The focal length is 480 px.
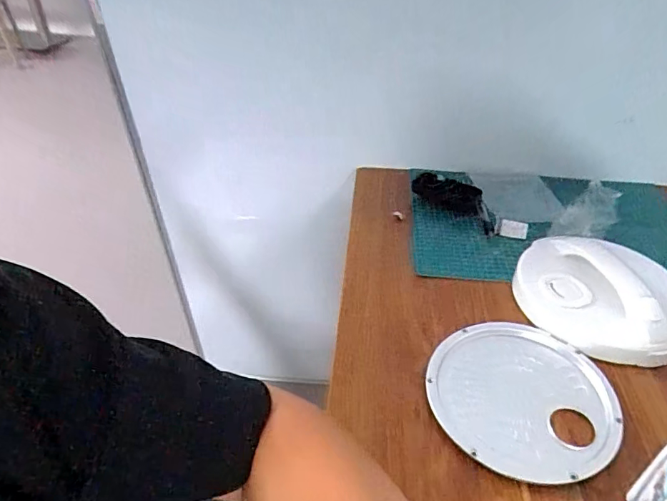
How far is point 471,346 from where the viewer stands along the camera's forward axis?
51.4 cm

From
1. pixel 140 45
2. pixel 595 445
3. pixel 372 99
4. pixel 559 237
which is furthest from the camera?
pixel 140 45

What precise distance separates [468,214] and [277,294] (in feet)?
1.591

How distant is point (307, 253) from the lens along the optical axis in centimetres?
94.8

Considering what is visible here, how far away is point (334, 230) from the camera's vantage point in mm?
878

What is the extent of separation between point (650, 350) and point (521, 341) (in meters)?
0.130

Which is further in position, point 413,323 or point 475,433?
point 413,323

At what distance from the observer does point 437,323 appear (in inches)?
21.42

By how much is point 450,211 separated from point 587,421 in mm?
373

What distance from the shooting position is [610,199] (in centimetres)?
68.1

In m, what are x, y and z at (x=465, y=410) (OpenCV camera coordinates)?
(0.126, 0.153, 0.447)

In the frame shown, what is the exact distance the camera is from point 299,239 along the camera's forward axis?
0.925m

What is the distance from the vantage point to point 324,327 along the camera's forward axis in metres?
1.050

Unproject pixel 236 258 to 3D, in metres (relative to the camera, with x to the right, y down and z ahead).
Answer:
(-0.198, 0.017, 1.007)

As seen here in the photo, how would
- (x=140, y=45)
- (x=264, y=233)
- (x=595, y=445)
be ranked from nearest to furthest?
(x=595, y=445), (x=140, y=45), (x=264, y=233)

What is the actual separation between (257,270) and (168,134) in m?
0.318

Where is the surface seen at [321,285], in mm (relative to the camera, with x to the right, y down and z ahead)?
(-23, 73, 989)

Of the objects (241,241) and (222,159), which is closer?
(222,159)

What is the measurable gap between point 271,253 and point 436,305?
0.475m

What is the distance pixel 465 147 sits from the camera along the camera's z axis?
2.541 ft

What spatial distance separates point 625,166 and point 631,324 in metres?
0.516

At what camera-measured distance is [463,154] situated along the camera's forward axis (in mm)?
800

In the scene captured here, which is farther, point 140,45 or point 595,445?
point 140,45
